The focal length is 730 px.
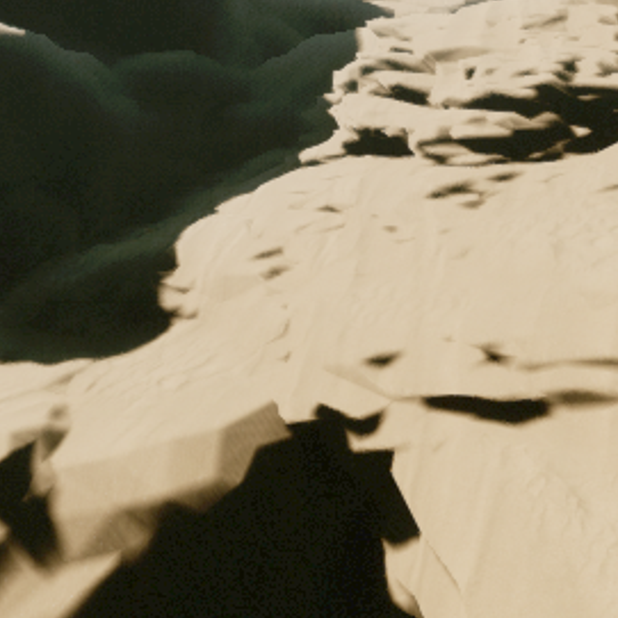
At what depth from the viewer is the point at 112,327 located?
13.7m

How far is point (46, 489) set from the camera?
31.9 ft

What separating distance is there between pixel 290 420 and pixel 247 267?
13.6ft

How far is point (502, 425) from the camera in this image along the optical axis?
8962 millimetres

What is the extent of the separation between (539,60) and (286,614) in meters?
11.8

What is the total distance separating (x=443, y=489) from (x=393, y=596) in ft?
6.75

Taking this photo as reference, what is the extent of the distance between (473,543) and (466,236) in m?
5.76

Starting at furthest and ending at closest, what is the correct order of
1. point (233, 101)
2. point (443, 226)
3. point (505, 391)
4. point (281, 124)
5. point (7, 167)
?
point (233, 101), point (281, 124), point (7, 167), point (443, 226), point (505, 391)

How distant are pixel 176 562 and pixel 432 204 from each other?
732 centimetres

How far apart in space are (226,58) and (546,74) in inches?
614

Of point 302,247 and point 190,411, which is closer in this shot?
point 190,411

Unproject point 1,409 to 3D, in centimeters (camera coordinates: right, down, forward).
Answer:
(-445, 139, 1057)

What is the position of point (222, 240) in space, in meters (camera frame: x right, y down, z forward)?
(-1.76, -1.44, 14.55)

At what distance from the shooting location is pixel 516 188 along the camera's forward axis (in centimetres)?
1339

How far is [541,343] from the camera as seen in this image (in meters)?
9.08

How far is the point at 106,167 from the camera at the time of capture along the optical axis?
18996 millimetres

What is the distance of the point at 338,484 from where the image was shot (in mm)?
10530

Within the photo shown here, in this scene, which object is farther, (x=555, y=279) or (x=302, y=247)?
(x=302, y=247)

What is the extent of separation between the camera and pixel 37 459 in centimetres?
994

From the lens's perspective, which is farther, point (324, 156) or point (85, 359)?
point (324, 156)

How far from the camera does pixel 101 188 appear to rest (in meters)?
18.9

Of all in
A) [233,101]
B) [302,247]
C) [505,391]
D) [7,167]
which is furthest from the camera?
[233,101]

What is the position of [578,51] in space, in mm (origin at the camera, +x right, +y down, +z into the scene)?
(5683, -5514, 15166)
